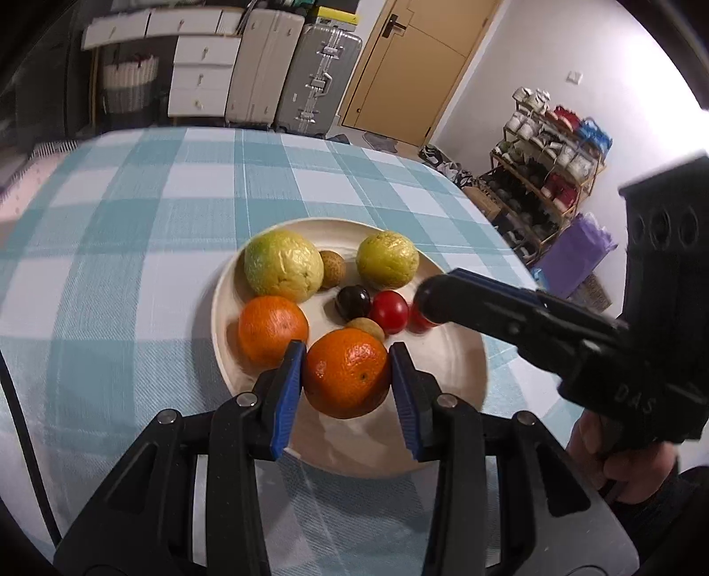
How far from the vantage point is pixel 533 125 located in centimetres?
132.2

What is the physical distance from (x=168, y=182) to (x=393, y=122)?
8.378 feet

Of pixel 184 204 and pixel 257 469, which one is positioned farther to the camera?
pixel 184 204

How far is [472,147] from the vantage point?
215.7 cm

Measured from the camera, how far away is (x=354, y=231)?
0.270m

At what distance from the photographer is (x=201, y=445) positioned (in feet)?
0.202

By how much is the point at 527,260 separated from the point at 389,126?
1.759 m

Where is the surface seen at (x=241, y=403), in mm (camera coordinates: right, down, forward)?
(-33, 39, 74)

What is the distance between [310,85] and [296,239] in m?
1.707

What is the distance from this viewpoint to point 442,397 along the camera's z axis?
7.8 centimetres

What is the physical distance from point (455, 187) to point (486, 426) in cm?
60.8

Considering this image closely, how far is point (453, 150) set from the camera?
7.800 feet

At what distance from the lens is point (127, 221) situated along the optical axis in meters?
0.203

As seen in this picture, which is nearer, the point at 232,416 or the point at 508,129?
the point at 232,416

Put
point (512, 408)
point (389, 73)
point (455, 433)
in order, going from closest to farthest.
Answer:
point (455, 433) → point (512, 408) → point (389, 73)

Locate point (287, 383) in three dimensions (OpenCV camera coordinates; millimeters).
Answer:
(-21, 37, 88)

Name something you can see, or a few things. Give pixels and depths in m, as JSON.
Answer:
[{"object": "plate", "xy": [448, 368], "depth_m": 0.216}]

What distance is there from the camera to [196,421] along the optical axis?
68mm
